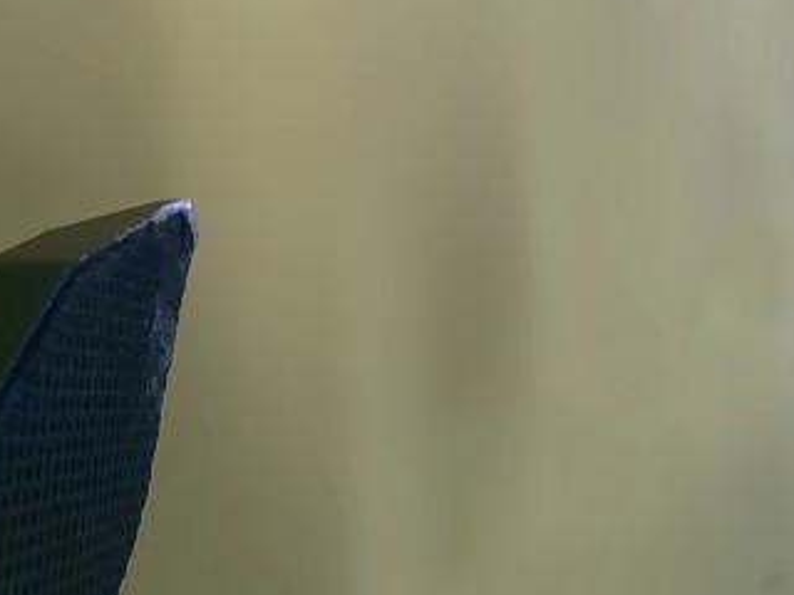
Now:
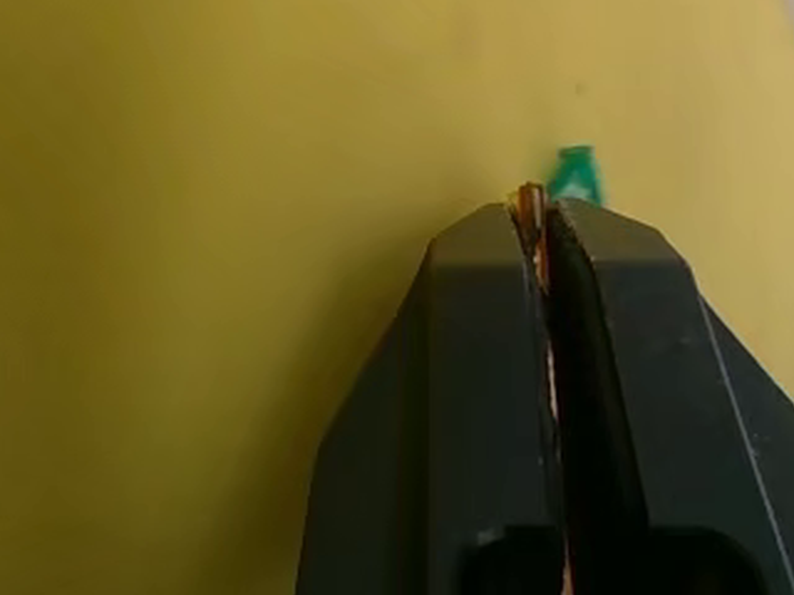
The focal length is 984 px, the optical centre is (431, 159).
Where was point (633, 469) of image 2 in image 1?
out of view
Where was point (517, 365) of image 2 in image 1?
out of view
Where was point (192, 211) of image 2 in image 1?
out of view
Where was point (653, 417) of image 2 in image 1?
out of view
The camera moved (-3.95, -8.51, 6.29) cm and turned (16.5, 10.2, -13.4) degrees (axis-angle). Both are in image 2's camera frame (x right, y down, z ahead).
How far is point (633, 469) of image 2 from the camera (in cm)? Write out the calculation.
In image 1: out of view, so can't triangulate
Depth by eye ≈ 6.1 cm
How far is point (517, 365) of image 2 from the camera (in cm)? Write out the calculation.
In image 1: out of view, so can't triangulate
Depth by eye ≈ 6.8 cm
